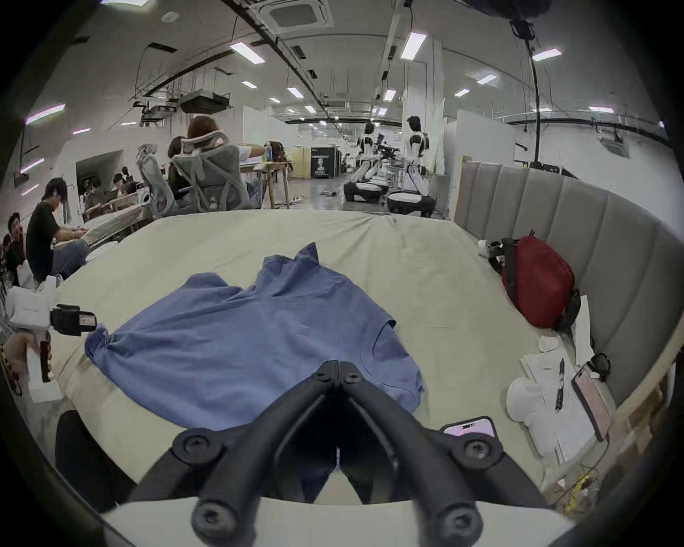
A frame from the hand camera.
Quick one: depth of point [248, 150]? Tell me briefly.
About 1164 mm from the camera.

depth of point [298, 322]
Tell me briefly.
Around 321 mm.

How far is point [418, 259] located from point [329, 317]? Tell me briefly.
Estimated: 358 mm.

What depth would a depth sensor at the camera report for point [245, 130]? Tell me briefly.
Estimated at 5064 mm.

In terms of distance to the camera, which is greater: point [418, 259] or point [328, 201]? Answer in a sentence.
That would be point [328, 201].

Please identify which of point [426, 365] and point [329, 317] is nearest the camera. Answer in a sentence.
The closer one is point [426, 365].

